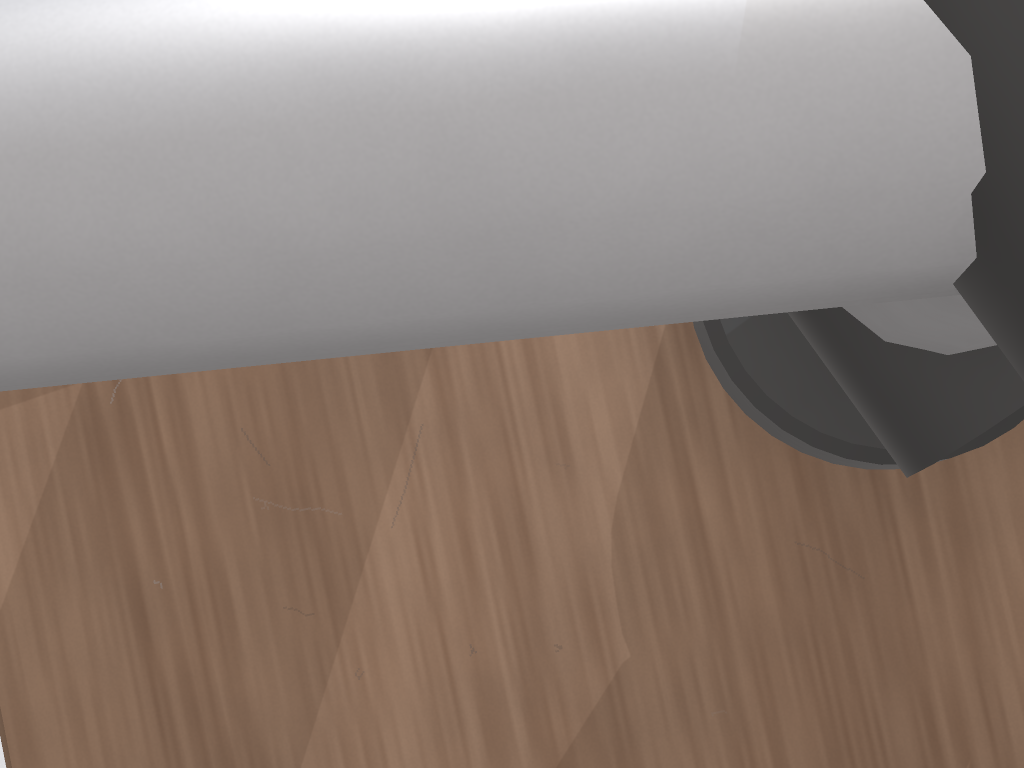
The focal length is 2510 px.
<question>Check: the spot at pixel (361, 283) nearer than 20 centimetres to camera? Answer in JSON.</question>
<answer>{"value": false}</answer>
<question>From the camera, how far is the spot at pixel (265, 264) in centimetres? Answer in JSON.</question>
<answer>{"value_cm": 30.6}</answer>
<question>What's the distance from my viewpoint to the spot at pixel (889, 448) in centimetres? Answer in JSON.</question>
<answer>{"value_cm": 60.2}</answer>
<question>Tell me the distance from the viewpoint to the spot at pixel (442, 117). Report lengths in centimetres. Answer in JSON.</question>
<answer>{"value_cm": 29.6}</answer>
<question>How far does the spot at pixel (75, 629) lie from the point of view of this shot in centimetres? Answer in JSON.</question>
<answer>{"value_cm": 69.7}</answer>
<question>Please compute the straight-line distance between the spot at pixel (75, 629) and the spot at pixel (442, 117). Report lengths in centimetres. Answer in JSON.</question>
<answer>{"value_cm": 42.8}</answer>
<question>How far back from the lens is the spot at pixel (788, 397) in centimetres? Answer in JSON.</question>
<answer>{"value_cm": 66.7}</answer>
